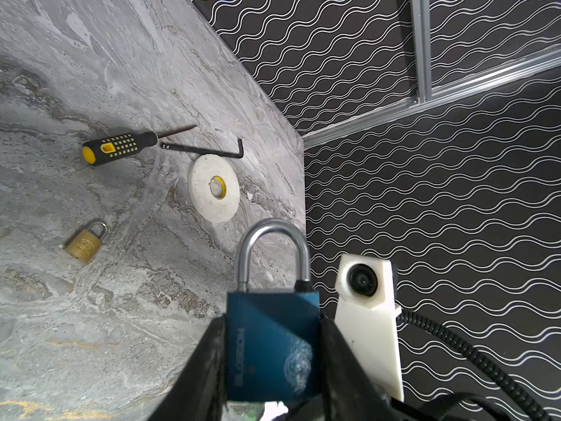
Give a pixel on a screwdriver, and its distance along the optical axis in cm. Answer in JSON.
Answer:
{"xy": [118, 147], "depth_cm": 26.8}

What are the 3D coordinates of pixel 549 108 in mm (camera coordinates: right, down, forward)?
(620, -220, 546)

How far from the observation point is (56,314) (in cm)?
22.7

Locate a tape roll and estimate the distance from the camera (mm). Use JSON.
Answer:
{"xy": [213, 191], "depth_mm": 422}

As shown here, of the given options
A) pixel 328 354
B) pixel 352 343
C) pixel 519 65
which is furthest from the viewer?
pixel 519 65

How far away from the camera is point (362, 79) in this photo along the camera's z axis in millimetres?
664

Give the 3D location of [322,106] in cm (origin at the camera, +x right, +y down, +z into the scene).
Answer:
(13.7, -31.8, 75.6)

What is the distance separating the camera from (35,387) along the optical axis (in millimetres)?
211

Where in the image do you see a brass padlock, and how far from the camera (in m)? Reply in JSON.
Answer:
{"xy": [86, 244], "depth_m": 0.245}

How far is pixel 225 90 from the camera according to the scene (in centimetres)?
50.0

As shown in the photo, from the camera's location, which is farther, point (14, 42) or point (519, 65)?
point (519, 65)

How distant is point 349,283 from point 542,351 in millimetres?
556

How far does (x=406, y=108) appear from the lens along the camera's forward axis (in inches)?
28.54

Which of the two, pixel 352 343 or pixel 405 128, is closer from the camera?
pixel 352 343

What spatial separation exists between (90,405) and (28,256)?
15.2 cm

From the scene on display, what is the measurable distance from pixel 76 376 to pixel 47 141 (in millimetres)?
223

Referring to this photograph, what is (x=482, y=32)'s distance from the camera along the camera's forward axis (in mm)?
529

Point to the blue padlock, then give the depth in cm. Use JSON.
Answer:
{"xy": [268, 364], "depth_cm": 8.9}

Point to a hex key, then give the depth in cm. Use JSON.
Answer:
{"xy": [216, 152], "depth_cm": 44.6}

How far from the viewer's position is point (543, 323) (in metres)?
0.47

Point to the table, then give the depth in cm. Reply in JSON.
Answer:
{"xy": [35, 328], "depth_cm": 21.4}

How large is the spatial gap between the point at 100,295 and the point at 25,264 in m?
0.07

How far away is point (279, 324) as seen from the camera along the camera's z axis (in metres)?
0.09
